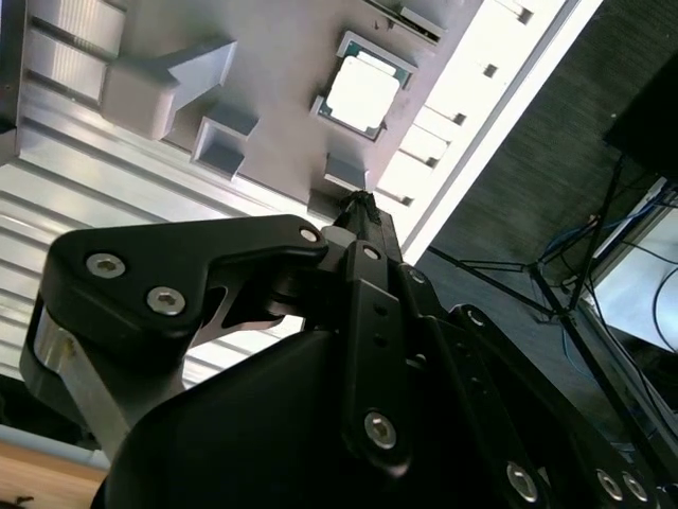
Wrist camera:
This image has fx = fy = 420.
the camera and point column 71, row 486 less than 180 cm apart? Reply YES or NO. YES
From the camera, how far is point column 619, row 116, in cm? Number only. 113.1
what's the real distance point column 619, row 116 to point column 71, row 486
[cm] Number only. 158.2
i need the depth for point column 625, row 147
[cm] Number only. 108.3
When you look at this picture and think about how far things are from the camera, which would you say is nearer, point column 242, row 492 or point column 283, row 154? point column 242, row 492
